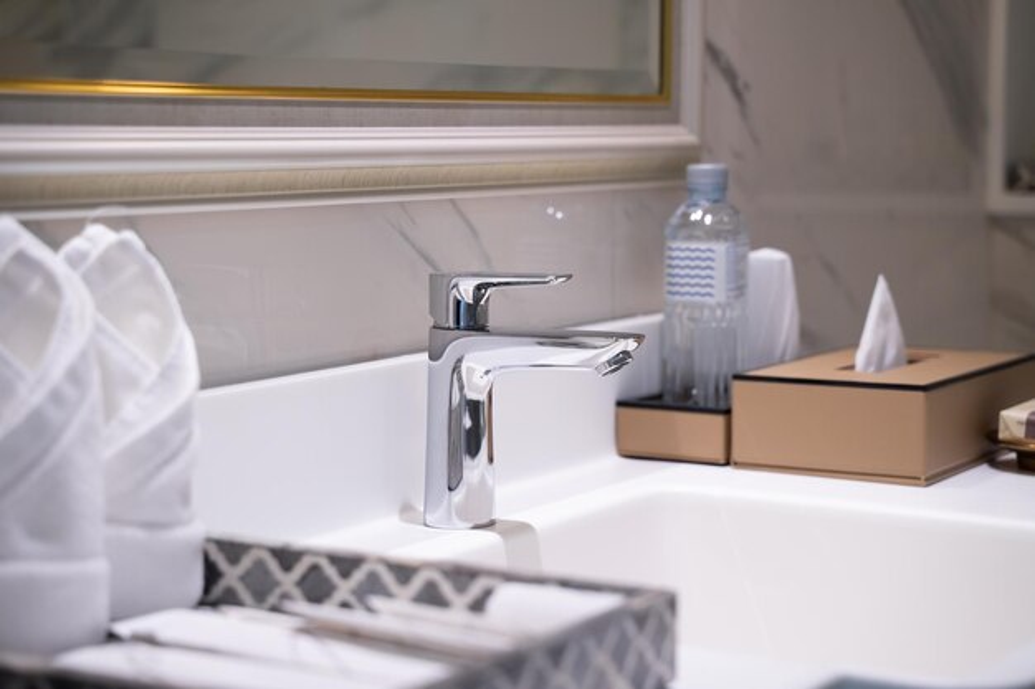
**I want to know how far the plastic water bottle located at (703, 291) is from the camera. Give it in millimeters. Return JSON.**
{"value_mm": 2187}

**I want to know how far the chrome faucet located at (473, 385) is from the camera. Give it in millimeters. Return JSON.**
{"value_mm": 1897}

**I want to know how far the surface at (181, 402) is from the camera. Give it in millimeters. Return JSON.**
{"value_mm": 1562}

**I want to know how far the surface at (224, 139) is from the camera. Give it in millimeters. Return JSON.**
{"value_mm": 1799}

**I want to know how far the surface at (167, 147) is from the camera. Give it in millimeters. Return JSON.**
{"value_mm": 1754}

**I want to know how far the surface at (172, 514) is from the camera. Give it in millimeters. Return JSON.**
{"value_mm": 1560}

